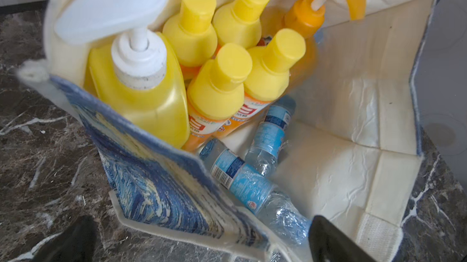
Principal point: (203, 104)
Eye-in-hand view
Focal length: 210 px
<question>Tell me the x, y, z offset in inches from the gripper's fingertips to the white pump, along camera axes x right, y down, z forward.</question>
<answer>(-1.4, -3.6, 0.0)</answer>
